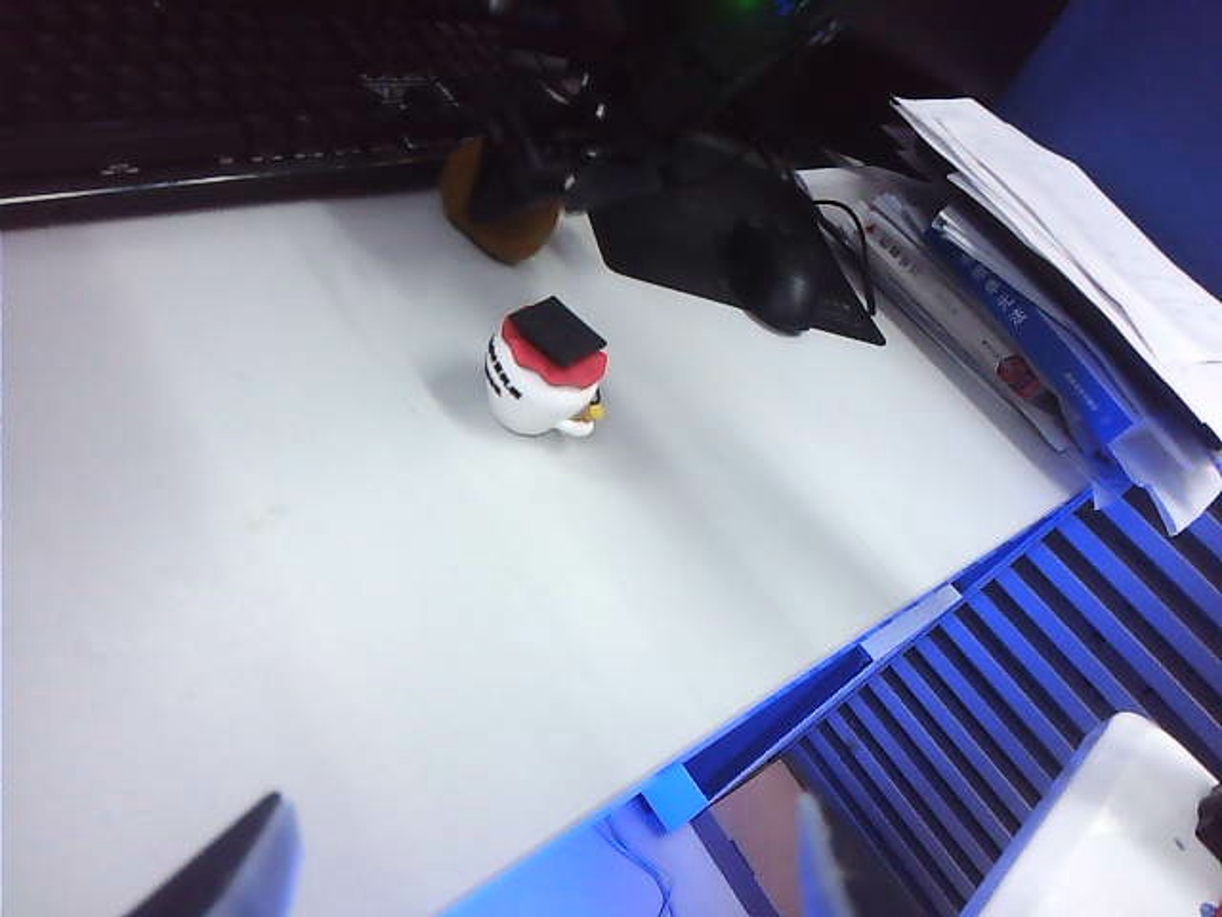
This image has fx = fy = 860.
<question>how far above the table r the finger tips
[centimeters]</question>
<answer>18.0 cm</answer>
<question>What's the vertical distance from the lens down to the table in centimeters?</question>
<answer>26.6 cm</answer>
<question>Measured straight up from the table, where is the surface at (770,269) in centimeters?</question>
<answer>2.7 cm</answer>
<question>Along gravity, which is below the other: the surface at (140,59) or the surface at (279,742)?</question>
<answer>The surface at (279,742)</answer>
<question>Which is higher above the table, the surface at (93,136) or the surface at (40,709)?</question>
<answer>The surface at (93,136)</answer>
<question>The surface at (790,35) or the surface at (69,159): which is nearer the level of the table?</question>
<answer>The surface at (69,159)</answer>
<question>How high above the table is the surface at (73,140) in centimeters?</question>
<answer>3.3 cm</answer>
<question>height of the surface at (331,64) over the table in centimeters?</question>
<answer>4.0 cm</answer>
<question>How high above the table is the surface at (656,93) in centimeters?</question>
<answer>13.5 cm</answer>
